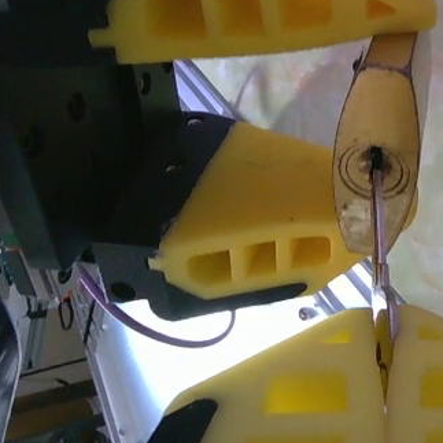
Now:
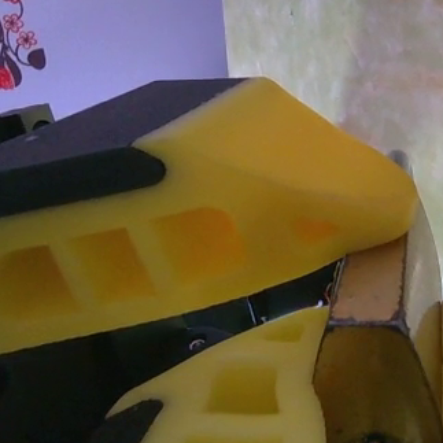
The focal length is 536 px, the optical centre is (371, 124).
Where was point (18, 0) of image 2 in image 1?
out of view
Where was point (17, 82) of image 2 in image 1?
out of view
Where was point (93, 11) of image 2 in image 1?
out of view
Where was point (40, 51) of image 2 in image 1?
out of view
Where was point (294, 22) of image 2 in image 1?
out of view
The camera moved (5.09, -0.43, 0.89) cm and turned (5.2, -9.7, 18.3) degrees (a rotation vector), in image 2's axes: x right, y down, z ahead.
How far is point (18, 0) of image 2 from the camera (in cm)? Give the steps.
In image 1: out of view, so can't triangulate
Estimated depth ≈ 58.8 cm
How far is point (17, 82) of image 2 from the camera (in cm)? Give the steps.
In image 1: out of view, so can't triangulate
Estimated depth ≈ 60.4 cm
